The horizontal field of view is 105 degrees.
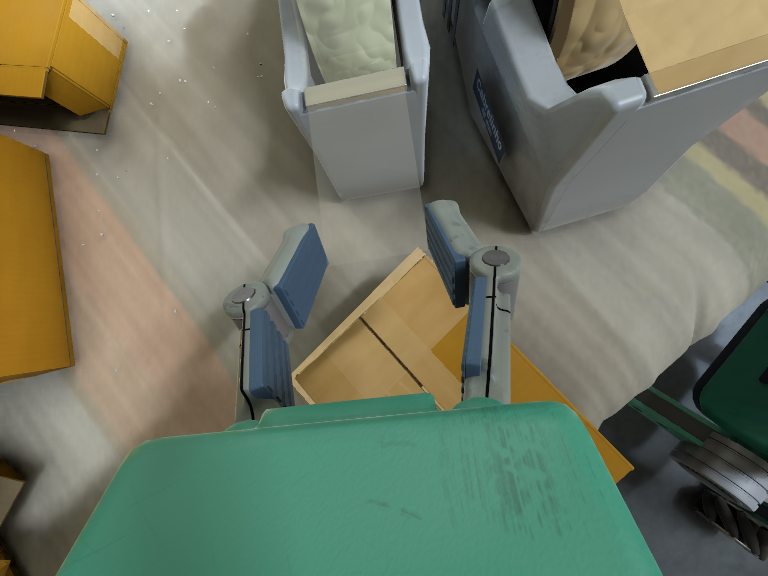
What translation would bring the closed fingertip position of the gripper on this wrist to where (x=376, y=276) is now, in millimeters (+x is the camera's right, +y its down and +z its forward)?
(-1, 8, 116)

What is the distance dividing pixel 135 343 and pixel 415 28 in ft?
1.05

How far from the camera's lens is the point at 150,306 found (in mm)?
263

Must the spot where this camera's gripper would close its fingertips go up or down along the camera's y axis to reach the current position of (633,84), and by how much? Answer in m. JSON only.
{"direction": "up", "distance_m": 0.060}

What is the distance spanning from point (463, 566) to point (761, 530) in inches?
39.10

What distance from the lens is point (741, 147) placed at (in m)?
0.22

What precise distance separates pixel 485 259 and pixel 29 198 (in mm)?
395

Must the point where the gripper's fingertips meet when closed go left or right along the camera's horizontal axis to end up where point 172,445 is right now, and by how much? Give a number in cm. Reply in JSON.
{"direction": "left", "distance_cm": 2.9}

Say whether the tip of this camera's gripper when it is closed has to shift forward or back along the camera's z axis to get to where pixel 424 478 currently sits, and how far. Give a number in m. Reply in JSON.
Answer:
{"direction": "back", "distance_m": 0.088}

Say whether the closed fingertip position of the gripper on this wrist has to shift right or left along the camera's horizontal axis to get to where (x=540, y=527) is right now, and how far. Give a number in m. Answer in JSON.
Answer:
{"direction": "right", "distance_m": 0.022}

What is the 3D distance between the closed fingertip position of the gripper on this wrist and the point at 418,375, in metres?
0.09

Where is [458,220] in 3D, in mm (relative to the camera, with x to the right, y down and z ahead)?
(28, -25, 110)

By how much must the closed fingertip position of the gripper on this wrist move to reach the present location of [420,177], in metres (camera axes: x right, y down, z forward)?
(0.032, -0.066, 0.097)

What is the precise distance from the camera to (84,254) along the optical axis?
275 mm

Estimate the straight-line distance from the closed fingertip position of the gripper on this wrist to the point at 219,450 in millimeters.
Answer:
93

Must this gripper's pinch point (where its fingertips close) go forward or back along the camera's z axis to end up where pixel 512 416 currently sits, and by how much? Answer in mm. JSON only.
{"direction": "back", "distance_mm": 85}

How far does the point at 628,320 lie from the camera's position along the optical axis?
0.22 m

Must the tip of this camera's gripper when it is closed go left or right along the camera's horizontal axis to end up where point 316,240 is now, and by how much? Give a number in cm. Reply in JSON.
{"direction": "left", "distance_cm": 2.5}

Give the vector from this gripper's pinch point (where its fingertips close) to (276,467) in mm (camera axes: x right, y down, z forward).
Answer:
(-10, 42, -84)

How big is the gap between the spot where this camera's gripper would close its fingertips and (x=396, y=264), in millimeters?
116
